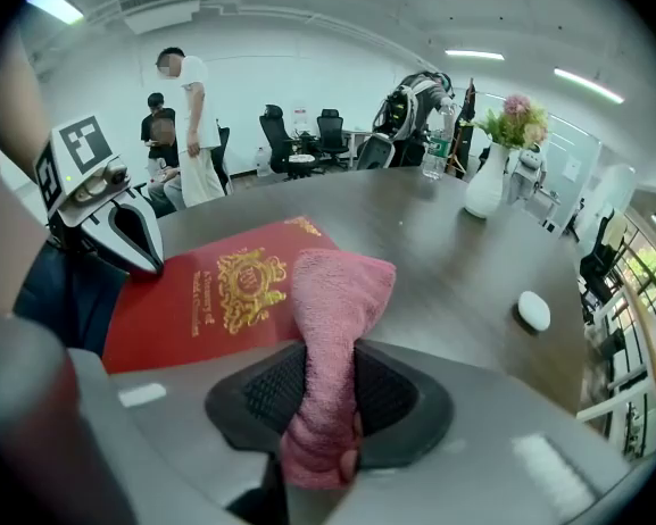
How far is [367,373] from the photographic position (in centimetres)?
8.0

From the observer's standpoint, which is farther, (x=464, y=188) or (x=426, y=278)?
(x=464, y=188)

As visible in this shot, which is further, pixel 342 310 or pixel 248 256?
pixel 248 256

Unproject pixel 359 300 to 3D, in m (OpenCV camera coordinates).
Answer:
(0.020, 0.024, 0.104)

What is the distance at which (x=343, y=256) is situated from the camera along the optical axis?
11.7 cm

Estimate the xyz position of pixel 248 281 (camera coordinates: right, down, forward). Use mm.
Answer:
(-78, 19, 159)

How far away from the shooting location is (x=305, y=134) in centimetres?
205.2

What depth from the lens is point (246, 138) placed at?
234.9 centimetres

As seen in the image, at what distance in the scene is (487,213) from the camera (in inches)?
14.10

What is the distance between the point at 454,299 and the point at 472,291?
4.3 cm

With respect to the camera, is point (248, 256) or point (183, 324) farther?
point (248, 256)

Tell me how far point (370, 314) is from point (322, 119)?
3.61 meters

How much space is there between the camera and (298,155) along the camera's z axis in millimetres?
1951

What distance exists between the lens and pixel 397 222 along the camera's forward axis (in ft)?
1.09

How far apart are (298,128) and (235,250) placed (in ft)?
11.21

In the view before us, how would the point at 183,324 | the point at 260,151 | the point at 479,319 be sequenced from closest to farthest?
1. the point at 183,324
2. the point at 479,319
3. the point at 260,151

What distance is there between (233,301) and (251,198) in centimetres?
35.0

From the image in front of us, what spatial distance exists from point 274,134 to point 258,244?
83.47 inches

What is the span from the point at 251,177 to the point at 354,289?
10.867 feet

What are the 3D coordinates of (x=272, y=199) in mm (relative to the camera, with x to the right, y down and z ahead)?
(-138, -155, 397)

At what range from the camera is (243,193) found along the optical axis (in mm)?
428

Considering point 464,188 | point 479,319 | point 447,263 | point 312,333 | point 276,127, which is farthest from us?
point 276,127

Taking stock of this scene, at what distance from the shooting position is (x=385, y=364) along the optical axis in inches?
2.73
